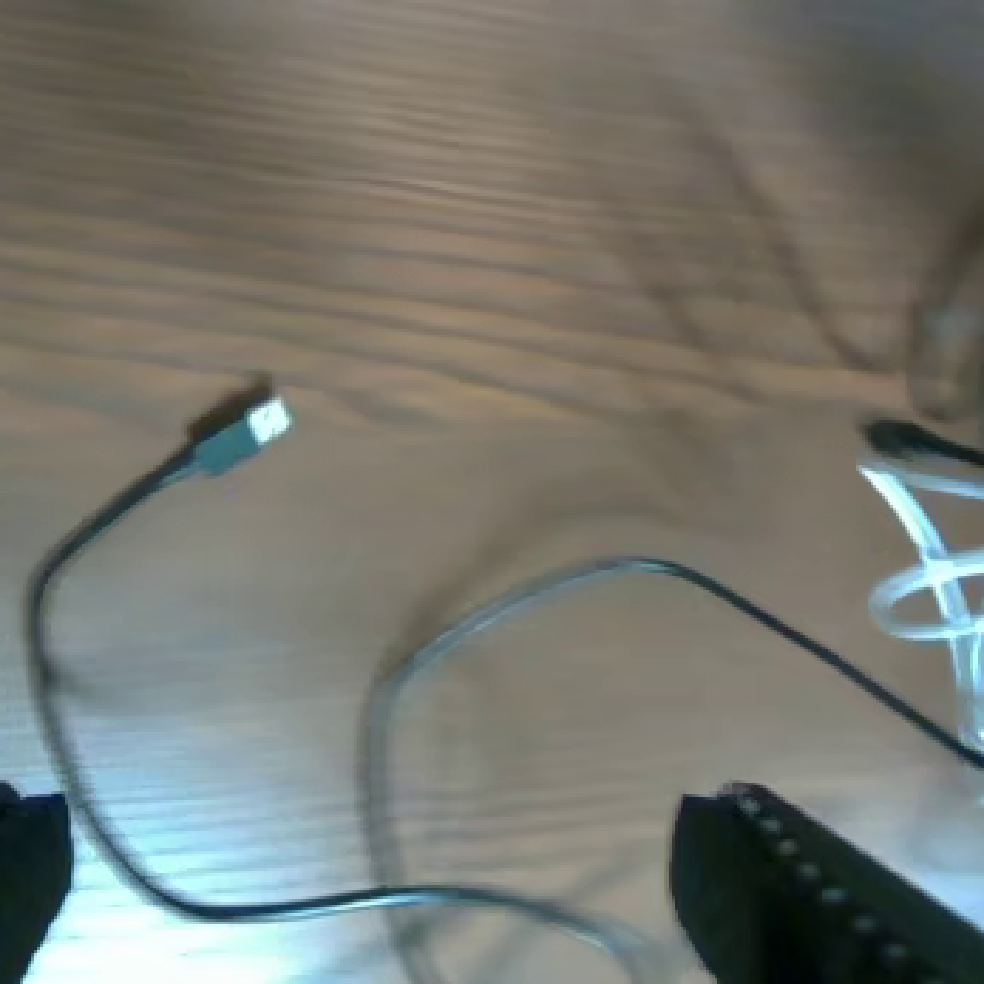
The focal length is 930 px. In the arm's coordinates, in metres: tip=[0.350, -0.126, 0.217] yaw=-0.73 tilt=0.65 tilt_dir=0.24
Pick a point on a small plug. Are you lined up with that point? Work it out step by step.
Small plug: pixel (245, 423)
Where the gripper would land if lowered straight down: (104, 652)
Offset right in the image ≈ 0.044 m
Offset up in the image ≈ 0.078 m
Image right, in the arm's axes = (cos(yaw), sin(yaw)) = (cos(-0.73), sin(-0.73)) = (0.745, -0.667)
Image up, in the arm's axes = (-sin(yaw), cos(yaw)) = (0.667, 0.745)
Move = offset right * image right + offset up * image up = 0.044 * (0.745, -0.667) + 0.078 * (0.667, 0.745) = (0.085, 0.029) m
Goal = tip + move = (0.350, -0.126) + (0.085, 0.029) = (0.435, -0.097) m
Distance to move = sqrt(0.085^2 + 0.029^2) = 0.090 m
Lined up (within 0.02 m)? 0.090 >= 0.02, so no
